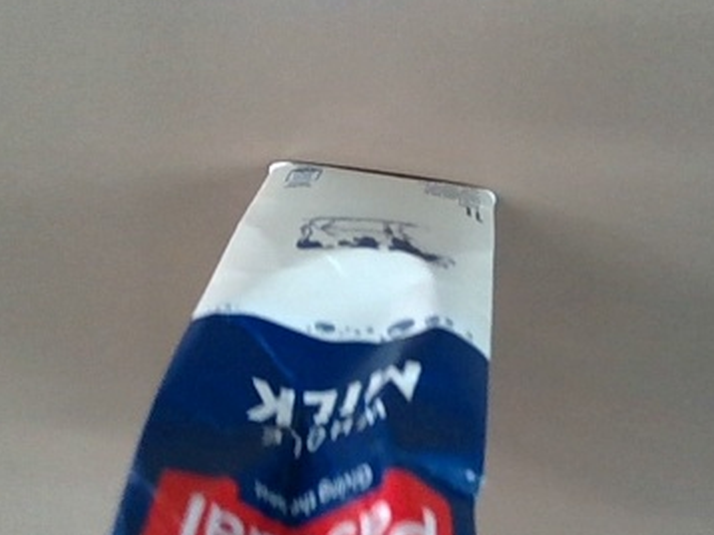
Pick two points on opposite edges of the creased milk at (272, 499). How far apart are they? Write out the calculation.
Real span ~ 5.5 cm
Endpoints: (122, 499), (477, 499)
Span in pixels = 477 - 122 = 355 px
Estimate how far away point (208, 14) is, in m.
0.23
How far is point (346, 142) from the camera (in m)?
0.24
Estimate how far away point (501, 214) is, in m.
0.25
